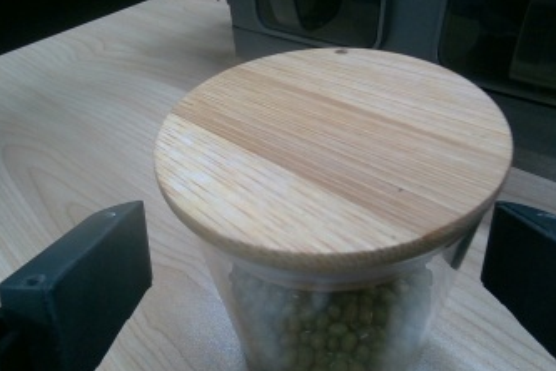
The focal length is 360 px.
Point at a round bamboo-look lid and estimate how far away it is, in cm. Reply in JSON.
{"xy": [333, 151], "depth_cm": 10.1}
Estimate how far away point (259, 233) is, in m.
0.083
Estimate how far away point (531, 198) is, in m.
0.213
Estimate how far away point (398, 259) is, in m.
0.078
